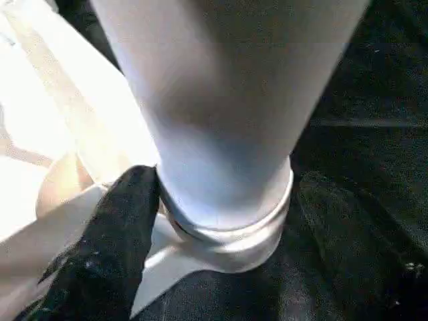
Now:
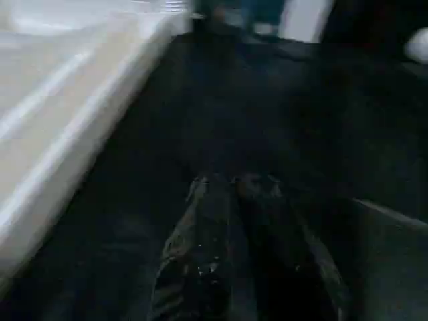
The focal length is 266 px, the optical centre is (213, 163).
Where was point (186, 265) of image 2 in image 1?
on the gripper
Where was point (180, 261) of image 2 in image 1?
on the gripper
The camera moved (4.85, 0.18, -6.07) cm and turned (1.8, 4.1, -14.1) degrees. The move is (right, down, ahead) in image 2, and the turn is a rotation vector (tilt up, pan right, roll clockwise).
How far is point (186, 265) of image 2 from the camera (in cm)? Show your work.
Match in image 1: it moves with the camera, so can't triangulate
Estimated depth ~ 6.9 cm
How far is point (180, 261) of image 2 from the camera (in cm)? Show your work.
Match in image 1: it moves with the camera, so can't triangulate
Estimated depth ~ 7.1 cm
